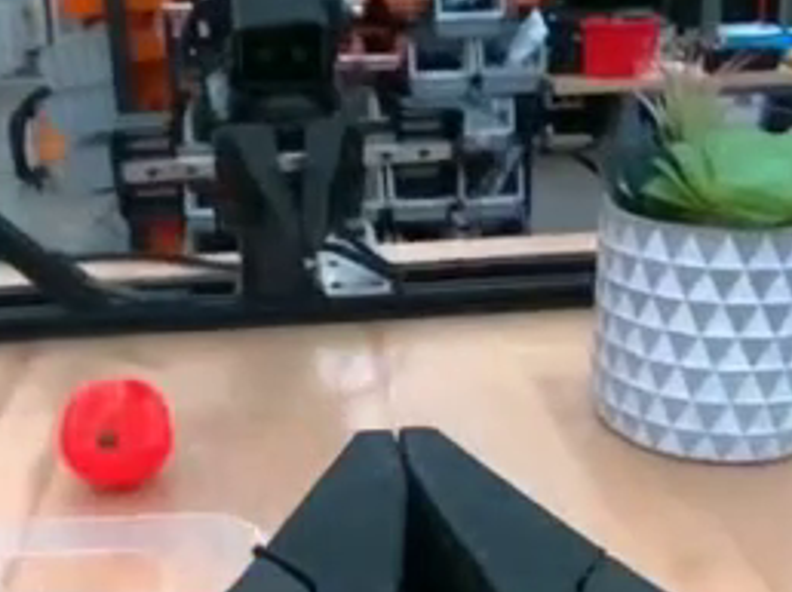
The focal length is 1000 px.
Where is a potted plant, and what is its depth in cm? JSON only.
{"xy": [732, 213], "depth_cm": 47.0}
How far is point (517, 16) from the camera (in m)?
2.092
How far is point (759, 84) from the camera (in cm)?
213.8
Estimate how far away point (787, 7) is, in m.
2.570
